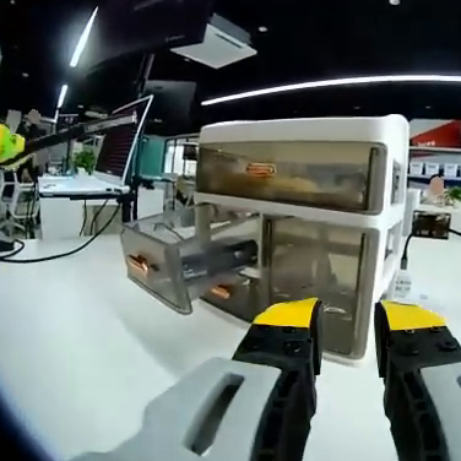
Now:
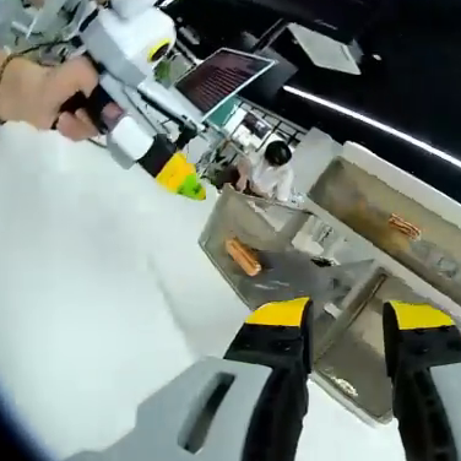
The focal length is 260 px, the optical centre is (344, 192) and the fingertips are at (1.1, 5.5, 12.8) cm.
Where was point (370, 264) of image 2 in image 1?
[258, 217]
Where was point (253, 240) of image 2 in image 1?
[150, 254]
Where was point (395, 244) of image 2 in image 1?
[270, 188]
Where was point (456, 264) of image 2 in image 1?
[330, 174]
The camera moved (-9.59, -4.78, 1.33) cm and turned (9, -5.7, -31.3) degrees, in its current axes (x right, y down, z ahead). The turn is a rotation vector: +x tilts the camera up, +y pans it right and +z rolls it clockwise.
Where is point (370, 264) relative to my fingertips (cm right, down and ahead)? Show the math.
In image 1: (258, 217)
Lens distortion: small
Without the rotation = (258, 217) rotated by (-9, 5.7, 31.3) degrees = (273, 214)
Parallax in x = 273 - 370 = -97 px
Pixels from centre = 273 - 344 = -71 px
Depth = (focal length * move right - pixels from centre * move ahead) / parallax = (260 * (-9.59) - (-71) * 1.33) / (-97) = (-2493.4 - (-94.43)) / (-97) = -2398.97 / (-97) = 24.7 cm
Right of the camera: about 2.6 cm
Down from the camera: about 7.1 cm
From the fingertips = (right, down, depth) - fingertips = (2.6, 7.1, 24.7) - (1.1, 5.5, 12.8) = (1.5, 1.6, 11.9) cm
Between the fingers? no
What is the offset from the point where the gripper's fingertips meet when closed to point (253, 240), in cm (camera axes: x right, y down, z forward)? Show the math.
In image 1: (150, 254)
Lens distortion: too large to triangulate
Depth: about 16.3 cm
Right of the camera: about -6.0 cm
Down from the camera: about 3.2 cm
From the fingertips = (right, down, depth) - fingertips = (-6.0, 3.2, 16.3) - (1.1, 5.5, 12.8) = (-7.1, -2.3, 3.5) cm
Between the fingers? no
